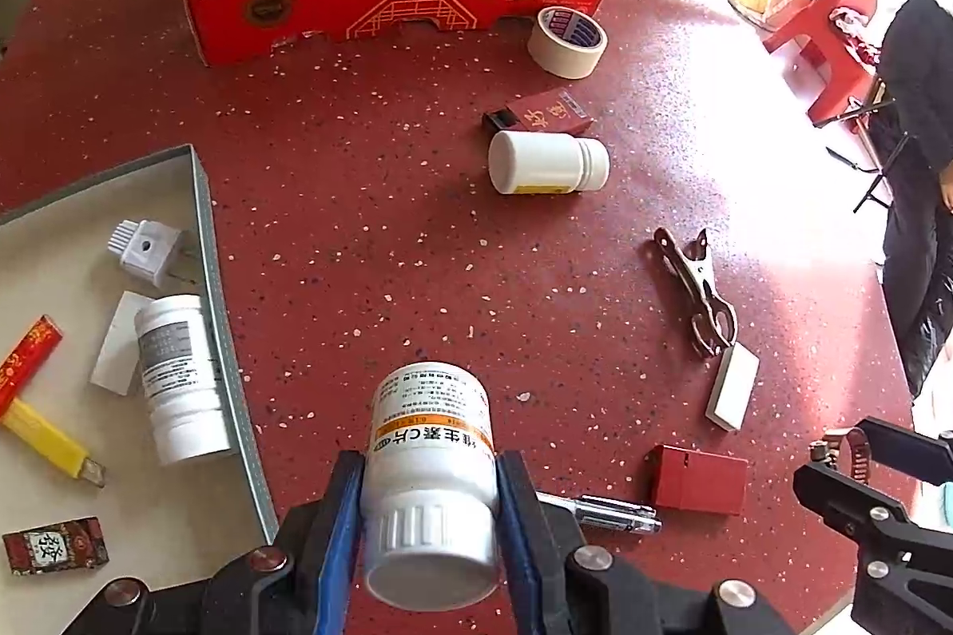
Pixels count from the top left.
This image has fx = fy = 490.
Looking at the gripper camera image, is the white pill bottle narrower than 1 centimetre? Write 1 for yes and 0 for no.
0
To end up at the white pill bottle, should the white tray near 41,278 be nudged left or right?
right
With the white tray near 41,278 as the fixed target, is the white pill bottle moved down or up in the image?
up
